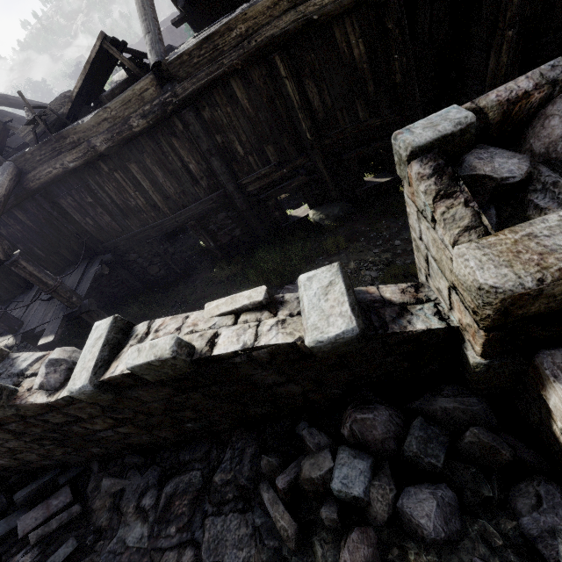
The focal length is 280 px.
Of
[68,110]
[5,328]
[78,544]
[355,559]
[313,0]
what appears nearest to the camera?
[355,559]

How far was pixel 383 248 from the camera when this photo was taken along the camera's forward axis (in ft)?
21.7

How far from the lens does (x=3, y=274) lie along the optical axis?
9.45 metres

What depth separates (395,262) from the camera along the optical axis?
6363 millimetres

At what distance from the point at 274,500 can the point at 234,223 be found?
23.0ft

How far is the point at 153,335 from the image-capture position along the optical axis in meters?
2.96

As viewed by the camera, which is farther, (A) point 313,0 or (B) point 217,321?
(A) point 313,0

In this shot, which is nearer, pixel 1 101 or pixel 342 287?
pixel 342 287

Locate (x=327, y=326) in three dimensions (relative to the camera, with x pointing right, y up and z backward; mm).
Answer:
(385, -378, -2348)

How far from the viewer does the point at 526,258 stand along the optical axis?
5.05 feet

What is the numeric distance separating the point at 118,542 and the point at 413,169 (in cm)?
584

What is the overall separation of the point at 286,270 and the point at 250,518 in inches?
192

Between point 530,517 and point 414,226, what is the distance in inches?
99.4

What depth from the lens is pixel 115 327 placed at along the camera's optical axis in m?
3.10

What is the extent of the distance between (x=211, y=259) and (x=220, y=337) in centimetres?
785

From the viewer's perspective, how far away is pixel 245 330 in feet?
8.61

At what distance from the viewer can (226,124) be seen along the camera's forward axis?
6.81m

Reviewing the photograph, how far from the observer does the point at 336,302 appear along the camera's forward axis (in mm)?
2465

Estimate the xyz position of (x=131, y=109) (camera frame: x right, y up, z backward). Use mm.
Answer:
(-3459, 3966, -6492)

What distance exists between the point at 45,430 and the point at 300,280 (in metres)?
3.96

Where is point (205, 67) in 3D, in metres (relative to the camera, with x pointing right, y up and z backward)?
(-1.62, 4.60, -6.05)

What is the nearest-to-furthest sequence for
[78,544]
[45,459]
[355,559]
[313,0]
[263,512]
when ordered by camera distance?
[355,559], [263,512], [78,544], [45,459], [313,0]
